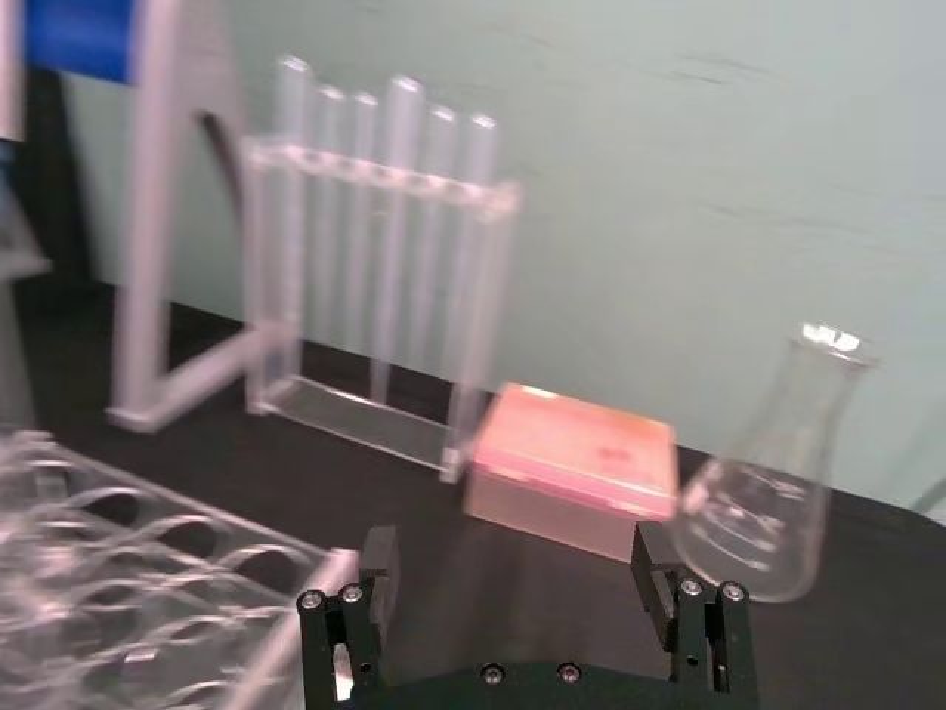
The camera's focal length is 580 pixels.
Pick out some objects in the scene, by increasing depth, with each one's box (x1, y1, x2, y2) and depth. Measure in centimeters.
1. glass Erlenmeyer flask: [670, 324, 874, 602], 32.7 cm
2. white plastic stand: [109, 0, 254, 432], 33.9 cm
3. blue cylinder: [24, 0, 136, 84], 34.0 cm
4. pink plastic box: [464, 383, 678, 561], 34.1 cm

